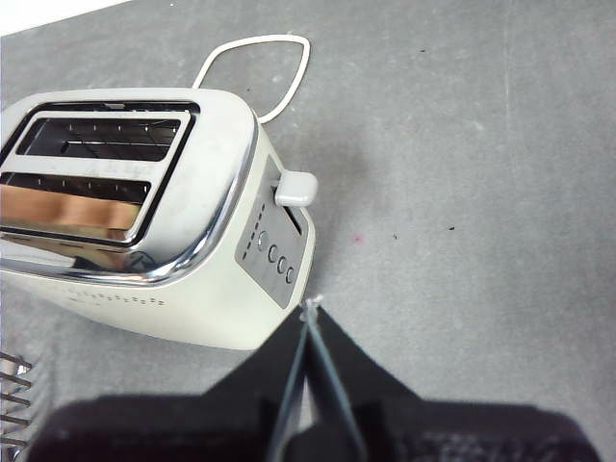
**The button at (272, 254) left of the gripper? Return a boolean.**
True

**The button at (272, 254): still ahead of the fingertips after they advance 8 cm in the direction they face? Return a boolean.**
True

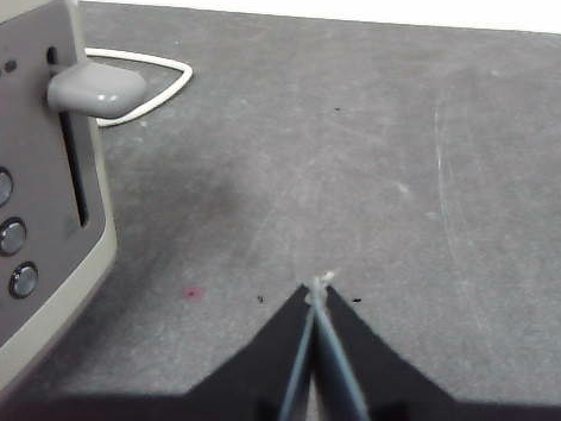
**The toaster at (25, 225) left of the gripper? Return a boolean.**
True

**The grey lever button at (96, 90): still ahead of the fingertips after they advance 15 cm in the direction they face? Return a boolean.**
False

